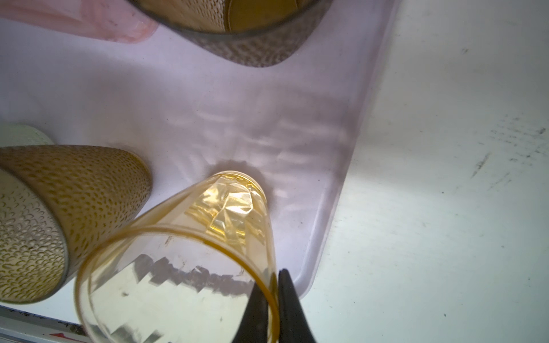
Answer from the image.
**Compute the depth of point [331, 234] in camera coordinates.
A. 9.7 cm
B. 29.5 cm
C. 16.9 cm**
C.

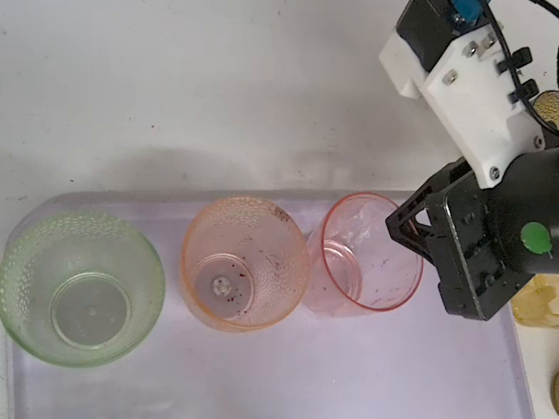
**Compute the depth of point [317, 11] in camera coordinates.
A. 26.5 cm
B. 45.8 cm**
B.

